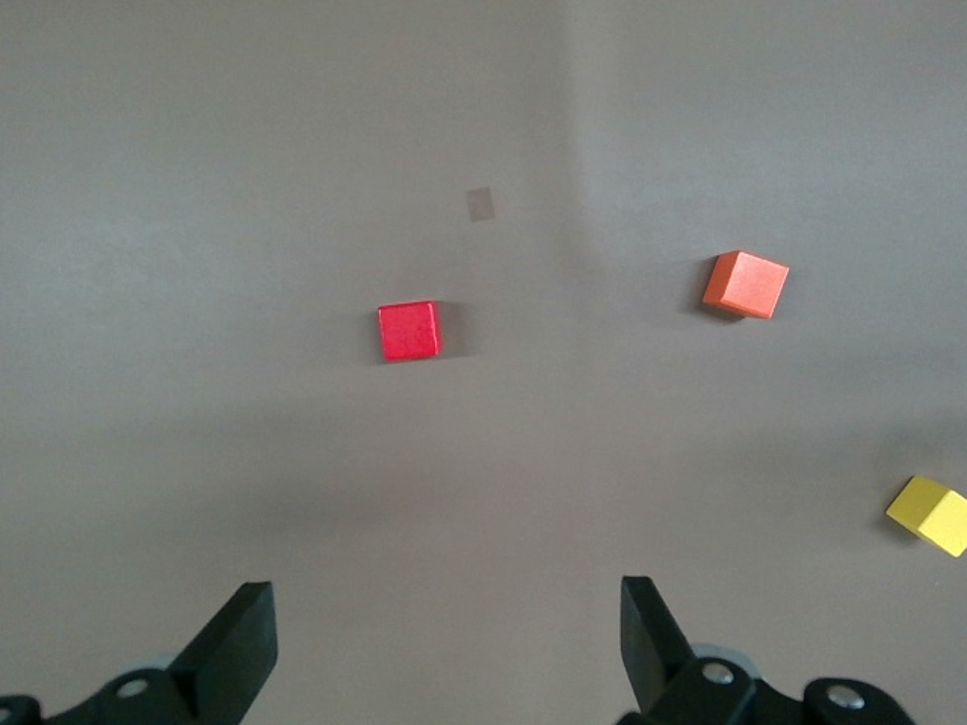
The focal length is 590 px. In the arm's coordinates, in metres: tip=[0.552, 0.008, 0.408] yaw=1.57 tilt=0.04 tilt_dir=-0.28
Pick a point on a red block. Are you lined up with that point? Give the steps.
Red block: at (411, 323)
Going straight down, the gripper lands at: (483, 377)
Offset right in the image ≈ -0.062 m
Offset up in the image ≈ 0.056 m
Image right, in the arm's axes = (cos(yaw), sin(yaw)) = (cos(1.57), sin(1.57)) = (0.001, 1.000)
Image up, in the arm's axes = (-sin(yaw), cos(yaw)) = (-1.000, 0.001)
Move = offset right * image right + offset up * image up = -0.062 * (0.001, 1.000) + 0.056 * (-1.000, 0.001) = (-0.056, -0.062) m
Goal = tip + move = (0.552, 0.008) + (-0.056, -0.062) = (0.496, -0.054) m
Distance to move = sqrt((-0.056)^2 + (-0.062)^2) = 0.084 m
Lined up (within 0.02 m)? 0.084 >= 0.02, so no
